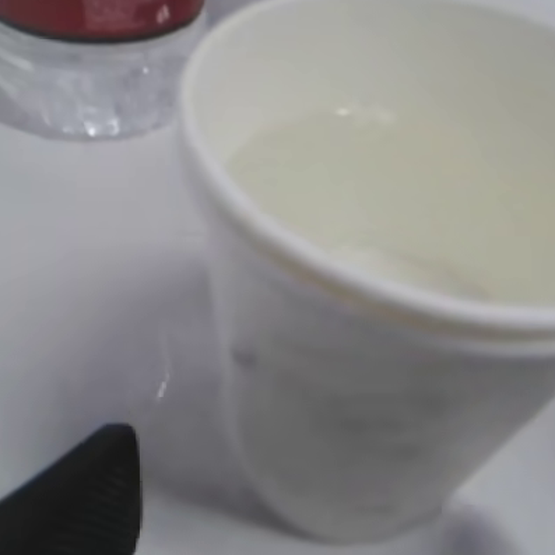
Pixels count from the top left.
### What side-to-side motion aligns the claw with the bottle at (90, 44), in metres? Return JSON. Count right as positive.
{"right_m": -0.076}

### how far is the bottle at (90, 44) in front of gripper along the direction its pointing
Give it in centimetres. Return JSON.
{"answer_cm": 10.3}

